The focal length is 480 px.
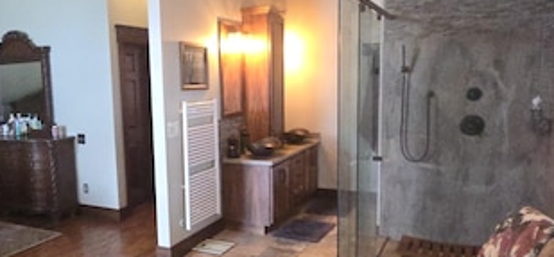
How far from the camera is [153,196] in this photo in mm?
5631

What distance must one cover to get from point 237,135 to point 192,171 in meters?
0.99

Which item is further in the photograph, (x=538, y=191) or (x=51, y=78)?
(x=51, y=78)

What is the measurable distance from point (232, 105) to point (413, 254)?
2211 millimetres

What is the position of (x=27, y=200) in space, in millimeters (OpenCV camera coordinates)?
(-2713, 780, 4718)

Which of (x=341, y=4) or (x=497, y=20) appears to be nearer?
(x=341, y=4)

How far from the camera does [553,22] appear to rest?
3.89m

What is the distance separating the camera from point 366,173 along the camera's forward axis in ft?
12.5

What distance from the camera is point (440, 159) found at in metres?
4.32

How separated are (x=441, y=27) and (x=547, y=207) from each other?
153 centimetres

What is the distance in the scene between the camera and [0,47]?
5.16 meters

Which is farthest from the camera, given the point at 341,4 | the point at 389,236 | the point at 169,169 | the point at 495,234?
the point at 389,236

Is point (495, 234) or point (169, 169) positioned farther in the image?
point (169, 169)

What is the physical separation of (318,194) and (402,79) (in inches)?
82.5

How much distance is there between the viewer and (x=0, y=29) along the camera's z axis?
5.17 meters

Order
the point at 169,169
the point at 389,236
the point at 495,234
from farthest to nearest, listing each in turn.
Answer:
the point at 389,236 > the point at 169,169 > the point at 495,234

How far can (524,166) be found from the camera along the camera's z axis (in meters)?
4.09

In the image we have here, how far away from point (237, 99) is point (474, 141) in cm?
212

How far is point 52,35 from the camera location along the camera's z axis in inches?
194

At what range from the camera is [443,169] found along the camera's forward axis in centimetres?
432

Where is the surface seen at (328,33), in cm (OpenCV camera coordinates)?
(53, -108, 577)

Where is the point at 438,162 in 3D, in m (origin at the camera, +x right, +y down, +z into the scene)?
(1.27, 0.29, 4.33)

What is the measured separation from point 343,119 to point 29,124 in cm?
355
